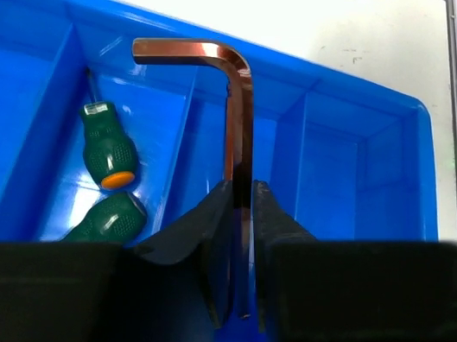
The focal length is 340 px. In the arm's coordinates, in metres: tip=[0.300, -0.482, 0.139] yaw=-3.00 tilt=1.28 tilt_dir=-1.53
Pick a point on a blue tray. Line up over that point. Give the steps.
Blue tray: at (344, 150)
Where the gripper would land: (242, 188)
Error right in the picture: about 0.128 m
Error up in the picture: about 0.076 m
Picture right, in the arm's axes = (cos(yaw), sin(yaw)) = (cos(-3.00), sin(-3.00)) = (-0.990, -0.141)
Picture up, in the arm's axes = (-sin(yaw), cos(yaw)) = (0.141, -0.990)
Move = error right * picture right + error up * picture up = 0.128 * (-0.990, -0.141) + 0.076 * (0.141, -0.990) = (-0.116, -0.093) m
Target = tip + move = (0.300, -0.482) + (-0.116, -0.093) = (0.184, -0.575) m
Length of the move = sqrt((-0.116)^2 + (-0.093)^2) = 0.149 m
Lined up before the move (within 0.02 m)? 0.149 >= 0.02, so no
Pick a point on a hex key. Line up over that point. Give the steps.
Hex key: at (198, 52)
Where the gripper would land: (242, 188)
Error right in the picture: about -0.028 m
Error up in the picture: about 0.033 m
Picture right, in the arm's axes = (cos(yaw), sin(yaw)) = (cos(-3.00), sin(-3.00)) = (-0.990, -0.141)
Picture up, in the arm's axes = (-sin(yaw), cos(yaw)) = (0.141, -0.990)
Move = error right * picture right + error up * picture up = -0.028 * (-0.990, -0.141) + 0.033 * (0.141, -0.990) = (0.032, -0.029) m
Target = tip + move = (0.300, -0.482) + (0.032, -0.029) = (0.332, -0.511) m
Length of the move = sqrt(0.032^2 + (-0.029)^2) = 0.043 m
Lined up before the move (within 0.02 m)? 0.043 >= 0.02, so no
